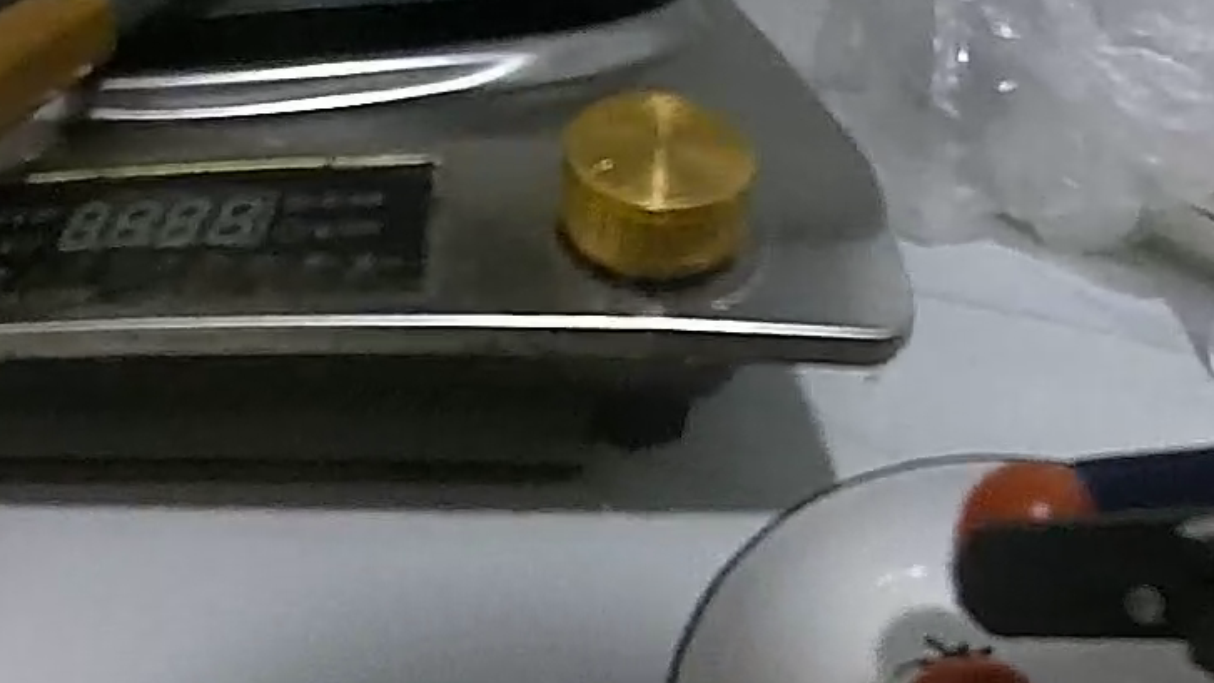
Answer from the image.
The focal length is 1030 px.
**If this photo were printed on thin paper and viewed from the back against a light, which side would the induction cooker be on, right or left?**
right

**If a push sent the induction cooker sliding toward the gold knob, which direction would it head from the camera's viewpoint, right or left?**
right

